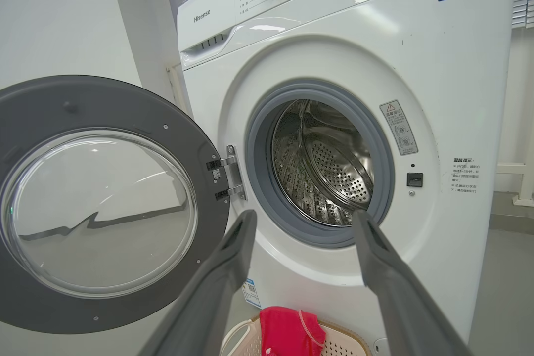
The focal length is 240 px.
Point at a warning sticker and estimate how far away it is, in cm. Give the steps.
Position in the image: (390, 108)
Endpoints: (388, 102), (410, 153)
Size in the image = sqrt((410 - 388)^2 + (153 - 102)^2) = 56 px
True size ≈ 8.0 cm
Distance from the camera = focal length * true size / size in the image = 240 * 8.0 / 56 = 34.3 cm
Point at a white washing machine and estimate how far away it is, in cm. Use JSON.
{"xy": [346, 89], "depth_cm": 37.1}
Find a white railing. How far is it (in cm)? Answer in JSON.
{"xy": [531, 168], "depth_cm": 94.8}
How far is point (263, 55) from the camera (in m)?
0.427
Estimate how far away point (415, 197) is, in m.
0.367
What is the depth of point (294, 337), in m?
0.537
